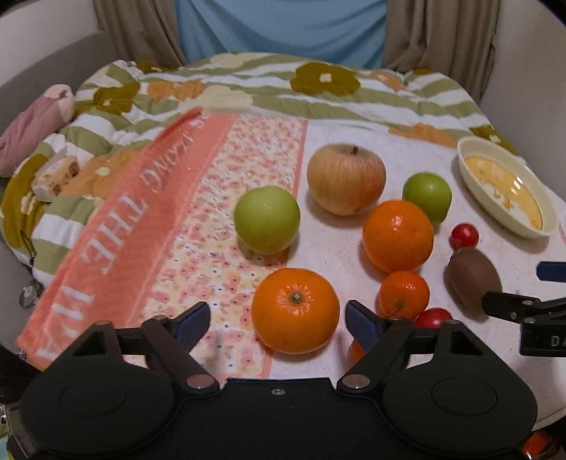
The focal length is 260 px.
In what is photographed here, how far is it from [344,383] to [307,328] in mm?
92

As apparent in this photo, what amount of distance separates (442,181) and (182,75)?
3.983 feet

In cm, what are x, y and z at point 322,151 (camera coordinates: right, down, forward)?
(3.8, -8.2, 22.0)

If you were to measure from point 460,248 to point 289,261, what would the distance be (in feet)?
0.517

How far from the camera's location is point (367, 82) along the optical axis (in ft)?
2.495

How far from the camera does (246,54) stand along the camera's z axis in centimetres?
98.3

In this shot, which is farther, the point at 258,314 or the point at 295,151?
the point at 295,151

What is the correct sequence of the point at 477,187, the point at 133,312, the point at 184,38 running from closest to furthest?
the point at 133,312 → the point at 477,187 → the point at 184,38

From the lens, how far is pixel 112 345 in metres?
0.070

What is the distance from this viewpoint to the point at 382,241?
7.30 inches

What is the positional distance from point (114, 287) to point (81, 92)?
3.801 ft

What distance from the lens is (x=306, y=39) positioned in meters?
1.110

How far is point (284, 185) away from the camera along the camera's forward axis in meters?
0.275

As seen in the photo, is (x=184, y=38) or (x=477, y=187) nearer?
(x=477, y=187)

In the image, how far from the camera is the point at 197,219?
0.809 ft

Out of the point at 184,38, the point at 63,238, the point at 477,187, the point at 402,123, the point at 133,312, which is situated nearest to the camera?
the point at 133,312

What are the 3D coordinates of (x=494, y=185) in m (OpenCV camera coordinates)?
(0.314, -0.088, 0.282)

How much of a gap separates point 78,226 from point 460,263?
27.15 inches

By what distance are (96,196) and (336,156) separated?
0.599m

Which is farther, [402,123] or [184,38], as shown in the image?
[184,38]

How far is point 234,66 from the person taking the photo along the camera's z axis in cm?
96.7

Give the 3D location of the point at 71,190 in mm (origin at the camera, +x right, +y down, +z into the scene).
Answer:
(-534, -142, 516)

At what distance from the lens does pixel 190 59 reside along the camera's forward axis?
1.222 meters
